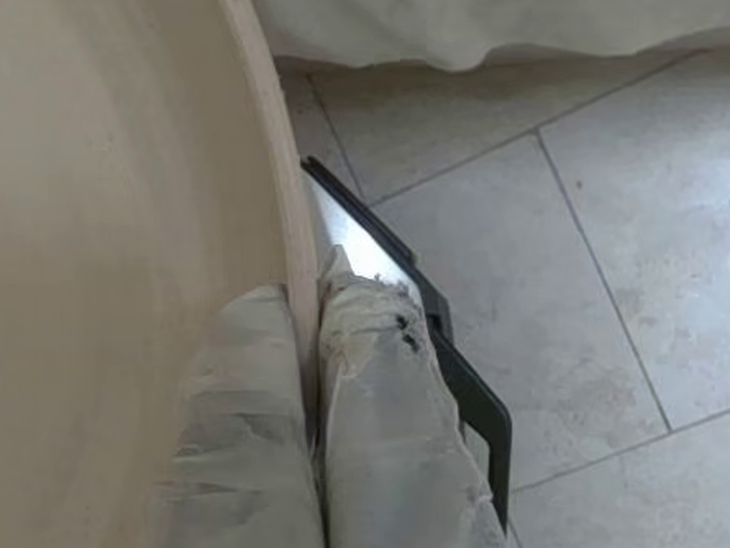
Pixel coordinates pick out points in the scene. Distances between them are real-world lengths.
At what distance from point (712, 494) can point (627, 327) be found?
7.34 inches

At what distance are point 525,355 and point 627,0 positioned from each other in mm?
456

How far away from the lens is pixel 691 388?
1.08 meters

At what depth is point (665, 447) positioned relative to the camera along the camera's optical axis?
108.7cm

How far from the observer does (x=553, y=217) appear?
109.9cm

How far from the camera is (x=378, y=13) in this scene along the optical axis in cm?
74.9

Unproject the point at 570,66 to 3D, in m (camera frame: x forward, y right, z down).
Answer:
(1.092, 0.196, -0.201)

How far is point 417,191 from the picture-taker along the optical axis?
44.11 inches

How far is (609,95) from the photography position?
42.81 inches

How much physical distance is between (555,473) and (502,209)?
10.87 inches

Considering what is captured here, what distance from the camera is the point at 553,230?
1.10 metres

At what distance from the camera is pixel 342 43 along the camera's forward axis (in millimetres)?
792

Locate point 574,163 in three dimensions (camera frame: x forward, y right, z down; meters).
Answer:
(1.094, 0.203, -0.107)

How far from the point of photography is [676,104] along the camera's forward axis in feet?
3.54

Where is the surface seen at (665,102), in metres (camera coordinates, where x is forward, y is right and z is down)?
(1.079, 0.284, -0.162)
